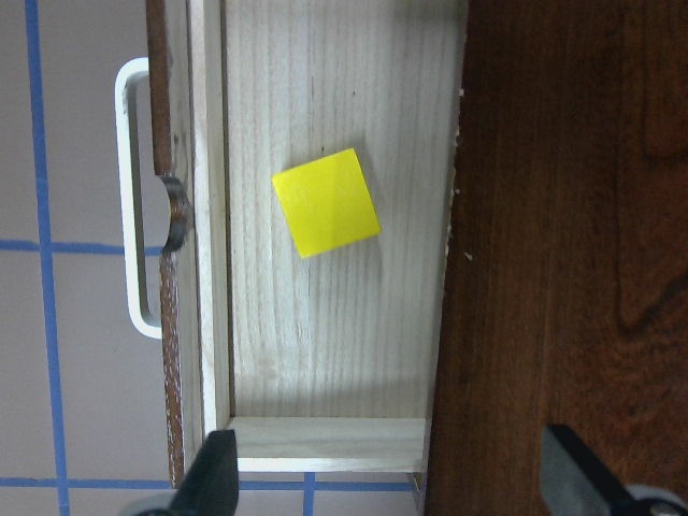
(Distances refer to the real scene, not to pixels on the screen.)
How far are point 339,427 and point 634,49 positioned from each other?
0.276m

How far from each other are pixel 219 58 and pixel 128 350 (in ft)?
0.956

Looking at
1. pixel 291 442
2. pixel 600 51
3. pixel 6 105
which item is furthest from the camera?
pixel 6 105

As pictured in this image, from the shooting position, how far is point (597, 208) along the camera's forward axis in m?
0.245

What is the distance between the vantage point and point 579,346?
0.258 m

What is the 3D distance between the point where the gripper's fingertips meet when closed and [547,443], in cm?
4.9

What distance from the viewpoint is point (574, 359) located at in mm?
259

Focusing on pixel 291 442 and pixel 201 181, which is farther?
pixel 291 442

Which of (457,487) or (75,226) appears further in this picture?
(75,226)

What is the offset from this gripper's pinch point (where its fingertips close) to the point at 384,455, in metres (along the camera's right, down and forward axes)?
(0.011, 0.063, 0.146)

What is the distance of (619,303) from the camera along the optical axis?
25.5 centimetres

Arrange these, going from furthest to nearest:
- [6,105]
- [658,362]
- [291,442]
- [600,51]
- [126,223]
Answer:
1. [6,105]
2. [291,442]
3. [126,223]
4. [658,362]
5. [600,51]

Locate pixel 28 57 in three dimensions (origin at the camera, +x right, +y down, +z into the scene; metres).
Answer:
(-0.264, -0.168, 0.412)

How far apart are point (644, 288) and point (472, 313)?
0.090 metres

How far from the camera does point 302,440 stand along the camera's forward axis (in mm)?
322

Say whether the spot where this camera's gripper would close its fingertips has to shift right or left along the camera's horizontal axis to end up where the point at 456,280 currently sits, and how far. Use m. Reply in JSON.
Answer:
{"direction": "right", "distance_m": 0.042}

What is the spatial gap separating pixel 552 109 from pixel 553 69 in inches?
0.70

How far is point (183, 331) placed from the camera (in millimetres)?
274

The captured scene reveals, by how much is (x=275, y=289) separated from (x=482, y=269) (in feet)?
0.475

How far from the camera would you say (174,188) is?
0.264 meters

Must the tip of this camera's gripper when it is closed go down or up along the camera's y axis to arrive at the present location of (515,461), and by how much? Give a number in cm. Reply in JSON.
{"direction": "down", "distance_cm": 5.1}

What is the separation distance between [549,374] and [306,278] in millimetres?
159

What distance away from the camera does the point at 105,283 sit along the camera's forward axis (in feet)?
1.476

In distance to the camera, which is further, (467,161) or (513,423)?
(513,423)

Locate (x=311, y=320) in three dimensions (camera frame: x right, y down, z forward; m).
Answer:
(-0.024, 0.041, 0.339)

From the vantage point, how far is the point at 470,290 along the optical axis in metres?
0.248

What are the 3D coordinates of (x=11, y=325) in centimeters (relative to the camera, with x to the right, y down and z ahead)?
(-30.6, 5.9, 45.2)
